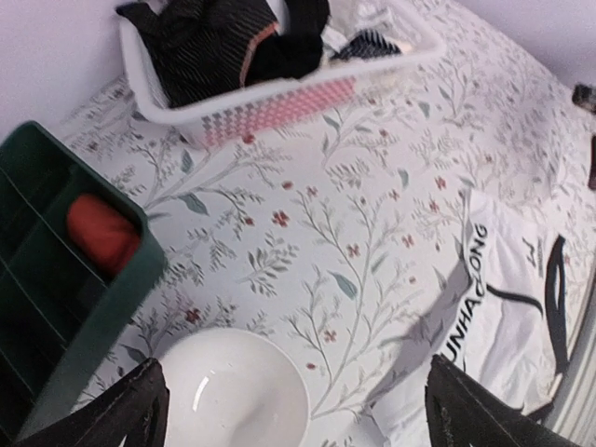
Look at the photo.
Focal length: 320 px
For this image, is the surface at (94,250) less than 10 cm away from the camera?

no

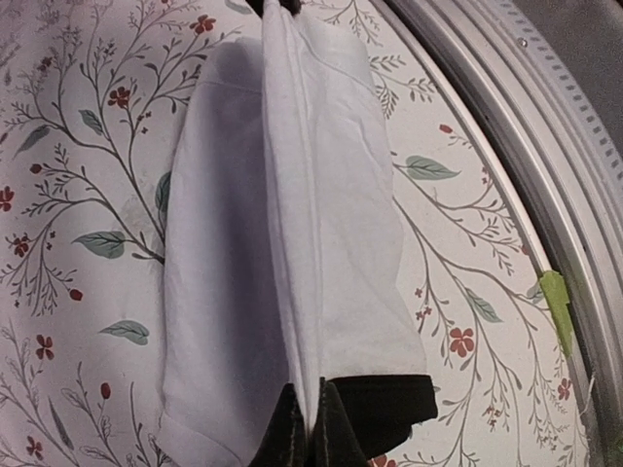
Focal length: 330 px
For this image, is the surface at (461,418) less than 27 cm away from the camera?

yes

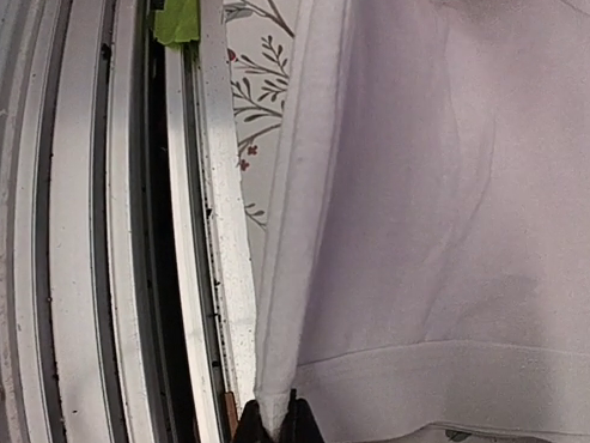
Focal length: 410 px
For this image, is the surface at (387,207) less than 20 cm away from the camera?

yes

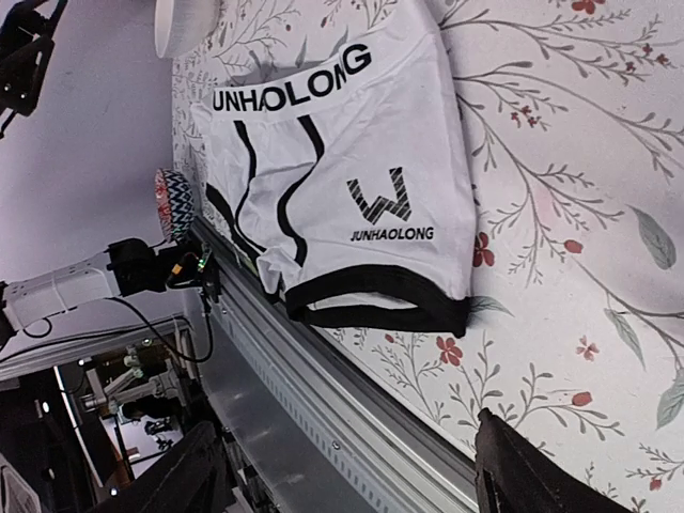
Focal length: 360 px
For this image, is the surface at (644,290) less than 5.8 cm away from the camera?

no

